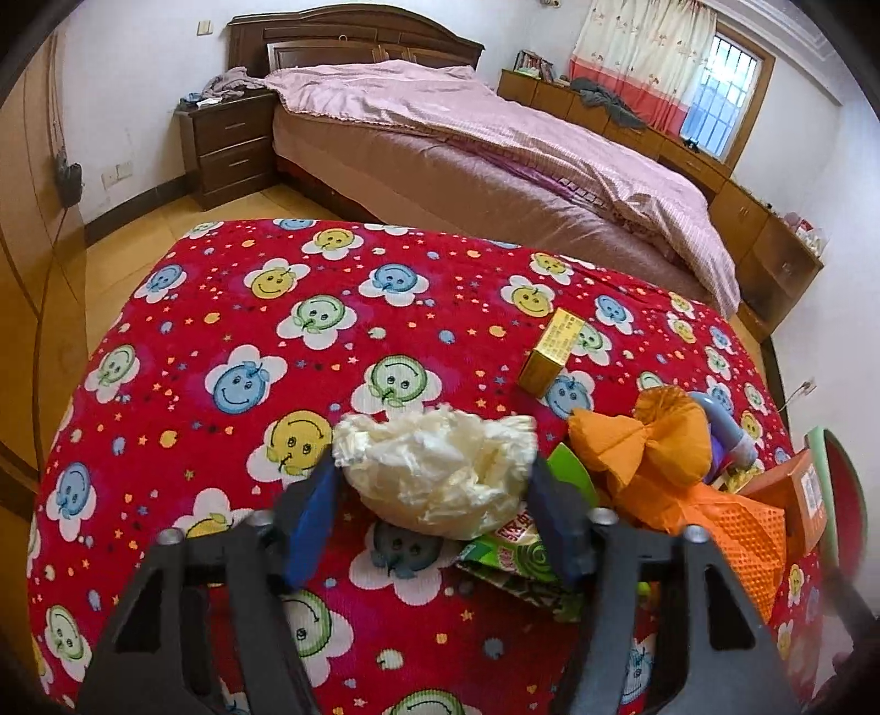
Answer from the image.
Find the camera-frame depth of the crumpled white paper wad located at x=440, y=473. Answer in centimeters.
9.5 centimeters.
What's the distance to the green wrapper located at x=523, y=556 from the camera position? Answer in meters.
0.110 meters.
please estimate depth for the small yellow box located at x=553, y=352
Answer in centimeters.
15.0 centimeters.
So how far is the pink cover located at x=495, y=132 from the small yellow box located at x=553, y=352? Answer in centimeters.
93.5 centimeters.
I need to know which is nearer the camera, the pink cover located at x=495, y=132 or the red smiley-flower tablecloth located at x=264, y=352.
The red smiley-flower tablecloth.
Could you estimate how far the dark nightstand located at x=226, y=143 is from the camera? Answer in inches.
41.5 inches.
